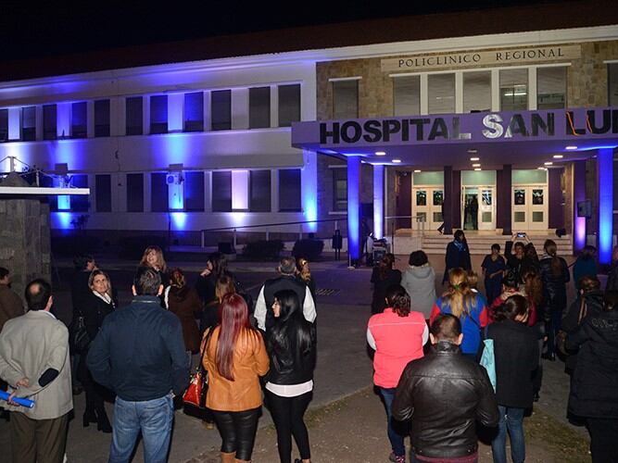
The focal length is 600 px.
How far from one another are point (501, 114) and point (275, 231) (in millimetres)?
12940

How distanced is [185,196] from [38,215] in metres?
18.3

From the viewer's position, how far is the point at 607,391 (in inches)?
203

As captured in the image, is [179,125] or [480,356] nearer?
[480,356]

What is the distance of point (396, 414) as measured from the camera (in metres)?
4.02

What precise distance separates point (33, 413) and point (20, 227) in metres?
6.39

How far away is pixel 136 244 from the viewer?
2624 centimetres

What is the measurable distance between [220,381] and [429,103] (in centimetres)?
2327

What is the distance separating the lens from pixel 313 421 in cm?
709

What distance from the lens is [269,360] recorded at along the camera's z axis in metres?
5.21

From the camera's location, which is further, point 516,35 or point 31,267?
point 516,35

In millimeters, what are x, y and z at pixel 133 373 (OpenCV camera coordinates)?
(-1342, 1090, 4640)

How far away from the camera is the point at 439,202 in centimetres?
3025

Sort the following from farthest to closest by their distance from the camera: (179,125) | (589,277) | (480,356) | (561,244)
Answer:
(179,125)
(561,244)
(589,277)
(480,356)

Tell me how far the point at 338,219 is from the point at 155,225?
30.5ft

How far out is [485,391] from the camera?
4.00 m

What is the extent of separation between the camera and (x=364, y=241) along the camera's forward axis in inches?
876

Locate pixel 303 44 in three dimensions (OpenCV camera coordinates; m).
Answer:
(-0.26, -8.87, 28.72)

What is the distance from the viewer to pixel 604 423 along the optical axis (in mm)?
5236

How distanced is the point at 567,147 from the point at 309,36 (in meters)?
14.9

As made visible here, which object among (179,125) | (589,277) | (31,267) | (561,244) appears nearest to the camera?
(589,277)

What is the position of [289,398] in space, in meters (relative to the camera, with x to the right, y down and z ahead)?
(-0.17, 1.47, 5.33)

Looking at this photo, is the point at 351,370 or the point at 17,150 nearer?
the point at 351,370
